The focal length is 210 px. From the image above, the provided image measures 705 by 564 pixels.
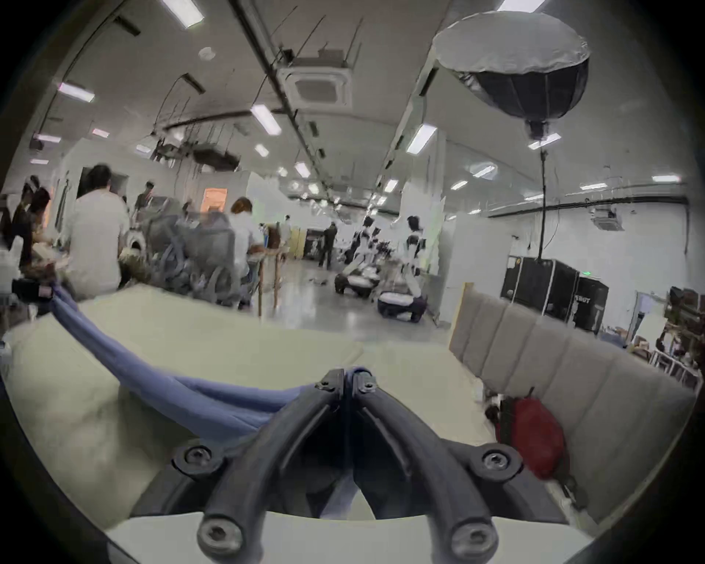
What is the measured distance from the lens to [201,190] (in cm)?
570.9

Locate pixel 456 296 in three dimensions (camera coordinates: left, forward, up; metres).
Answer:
(-1.542, 2.868, -0.203)

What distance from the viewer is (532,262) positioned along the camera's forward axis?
2.958 m

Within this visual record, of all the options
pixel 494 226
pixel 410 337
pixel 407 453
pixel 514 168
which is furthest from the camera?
pixel 514 168

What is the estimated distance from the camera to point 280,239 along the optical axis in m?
2.138

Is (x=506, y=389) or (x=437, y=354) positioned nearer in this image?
(x=506, y=389)

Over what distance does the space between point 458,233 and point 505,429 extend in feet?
9.291

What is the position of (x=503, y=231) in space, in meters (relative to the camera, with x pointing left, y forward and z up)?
(-2.286, 2.575, 0.772)

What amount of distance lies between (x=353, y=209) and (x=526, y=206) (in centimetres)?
643.4

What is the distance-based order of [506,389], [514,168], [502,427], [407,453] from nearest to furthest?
1. [407,453]
2. [502,427]
3. [506,389]
4. [514,168]

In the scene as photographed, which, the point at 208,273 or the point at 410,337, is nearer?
the point at 208,273

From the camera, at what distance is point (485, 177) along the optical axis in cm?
575.0

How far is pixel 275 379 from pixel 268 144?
8033mm

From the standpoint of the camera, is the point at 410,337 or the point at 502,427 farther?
the point at 410,337

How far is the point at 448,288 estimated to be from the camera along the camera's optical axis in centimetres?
287.3

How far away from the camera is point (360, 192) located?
25.814 feet

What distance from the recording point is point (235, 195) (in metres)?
5.805

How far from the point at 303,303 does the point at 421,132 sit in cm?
371.9

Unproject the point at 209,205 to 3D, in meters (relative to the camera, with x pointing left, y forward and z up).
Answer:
(4.963, 5.837, 2.658)

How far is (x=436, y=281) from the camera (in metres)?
3.279

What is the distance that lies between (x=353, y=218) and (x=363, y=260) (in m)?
4.101

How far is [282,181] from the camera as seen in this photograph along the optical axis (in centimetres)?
728.6

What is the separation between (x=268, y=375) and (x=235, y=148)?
315.08 inches
